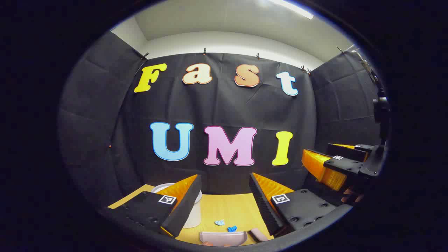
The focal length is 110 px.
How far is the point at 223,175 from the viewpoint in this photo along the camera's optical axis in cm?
69.2

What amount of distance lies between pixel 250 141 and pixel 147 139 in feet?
2.43

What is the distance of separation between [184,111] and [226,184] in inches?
25.18

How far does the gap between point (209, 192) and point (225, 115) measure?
63.4 centimetres

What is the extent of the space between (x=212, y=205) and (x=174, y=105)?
81.9 centimetres

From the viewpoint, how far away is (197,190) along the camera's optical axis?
12.0 cm

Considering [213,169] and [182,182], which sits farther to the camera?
[213,169]

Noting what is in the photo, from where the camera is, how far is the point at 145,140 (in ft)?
2.29

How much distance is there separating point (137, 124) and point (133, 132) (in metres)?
0.09

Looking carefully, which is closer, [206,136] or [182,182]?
[182,182]

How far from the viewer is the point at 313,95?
792 mm

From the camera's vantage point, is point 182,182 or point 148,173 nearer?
point 182,182

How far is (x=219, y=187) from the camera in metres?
0.68

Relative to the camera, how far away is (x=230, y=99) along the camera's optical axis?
0.75m

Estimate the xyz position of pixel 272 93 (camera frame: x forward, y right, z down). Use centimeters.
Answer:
(77.6, 38.4, -29.9)

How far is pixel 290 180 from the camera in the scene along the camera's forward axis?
691 mm

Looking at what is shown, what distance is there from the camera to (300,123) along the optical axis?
745mm

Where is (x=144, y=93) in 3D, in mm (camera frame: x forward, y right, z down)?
(743, -672, -325)

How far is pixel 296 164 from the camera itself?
2.309 ft

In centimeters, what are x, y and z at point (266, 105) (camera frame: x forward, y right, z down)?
(75.7, 31.5, -17.8)

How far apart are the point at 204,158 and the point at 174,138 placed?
25.6cm
